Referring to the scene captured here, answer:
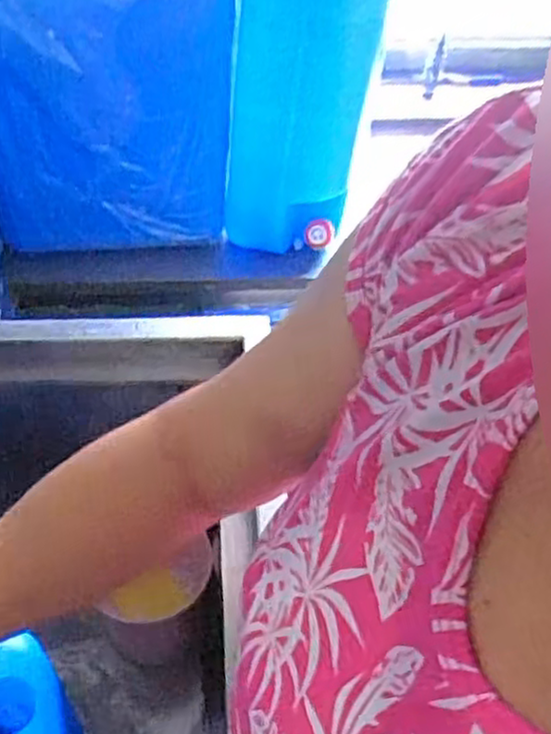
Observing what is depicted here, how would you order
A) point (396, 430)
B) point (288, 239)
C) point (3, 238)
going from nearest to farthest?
point (396, 430), point (3, 238), point (288, 239)

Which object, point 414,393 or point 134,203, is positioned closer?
point 414,393

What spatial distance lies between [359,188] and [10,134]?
47.3 cm

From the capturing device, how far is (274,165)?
107.1cm

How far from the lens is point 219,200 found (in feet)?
3.53

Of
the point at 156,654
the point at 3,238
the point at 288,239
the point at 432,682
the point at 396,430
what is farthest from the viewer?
the point at 288,239

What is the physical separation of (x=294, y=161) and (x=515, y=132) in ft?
2.53

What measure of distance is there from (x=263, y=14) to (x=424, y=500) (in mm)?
777

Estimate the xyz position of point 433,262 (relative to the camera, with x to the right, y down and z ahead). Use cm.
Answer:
(5.6, -3.6, 28.5)

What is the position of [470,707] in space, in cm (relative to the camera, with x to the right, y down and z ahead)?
(5.7, 10.0, 21.3)

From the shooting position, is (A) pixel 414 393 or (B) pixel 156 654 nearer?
(A) pixel 414 393

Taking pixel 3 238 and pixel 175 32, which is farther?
pixel 3 238

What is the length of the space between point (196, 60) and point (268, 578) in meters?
0.76

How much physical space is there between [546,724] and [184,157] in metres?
0.91

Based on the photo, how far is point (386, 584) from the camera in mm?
271

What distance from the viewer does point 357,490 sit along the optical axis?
0.958ft

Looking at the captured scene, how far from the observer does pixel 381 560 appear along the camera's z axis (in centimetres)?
27.6

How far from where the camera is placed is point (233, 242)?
3.713ft

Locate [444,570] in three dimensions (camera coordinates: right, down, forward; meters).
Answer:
(0.055, 0.067, 0.243)

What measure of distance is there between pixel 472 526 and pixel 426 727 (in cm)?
6.5

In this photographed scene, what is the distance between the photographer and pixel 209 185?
3.445 ft

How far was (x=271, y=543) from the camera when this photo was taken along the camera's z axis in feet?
1.13

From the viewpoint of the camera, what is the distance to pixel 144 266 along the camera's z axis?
109.0 cm
